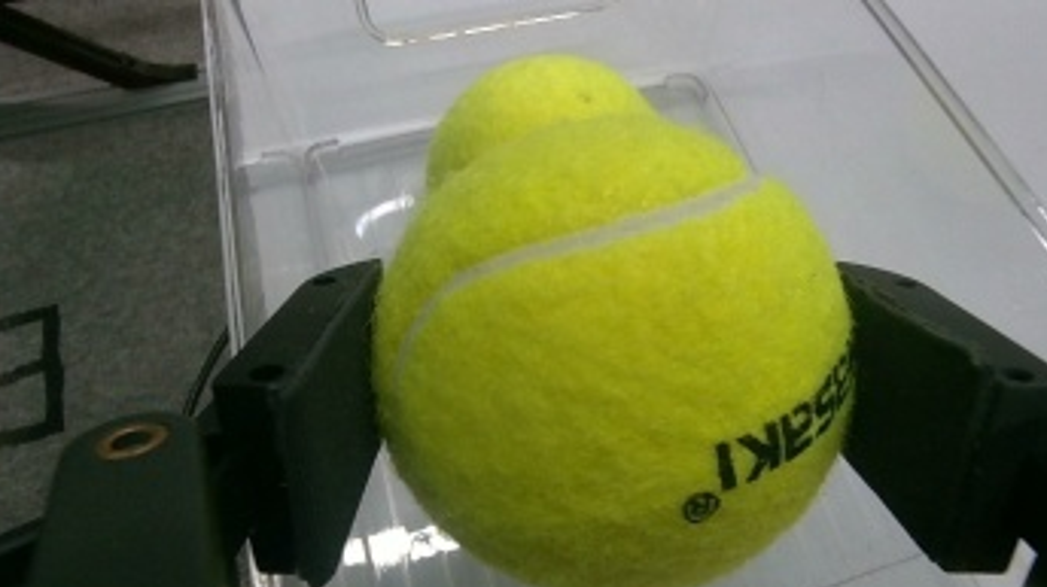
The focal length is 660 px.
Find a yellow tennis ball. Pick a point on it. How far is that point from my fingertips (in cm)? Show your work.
Where the fingertips would meet: pixel (591, 336), depth ≈ 10.8 cm
Yellow tennis ball: pixel (610, 342), depth ≈ 7.7 cm
Ahead = object depth − fingertip depth = 7.7 − 10.8 = -3.1 cm
Right of the fingertips ≈ 0.1 cm
Down from the fingertips ≈ 0.2 cm
Straight-line distance = √(ahead² + right² + down²) = √((-3.1)² + 0.1² + 0.2²) = 3.1 cm
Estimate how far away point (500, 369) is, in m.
0.081
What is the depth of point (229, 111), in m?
0.230
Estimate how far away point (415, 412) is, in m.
0.089
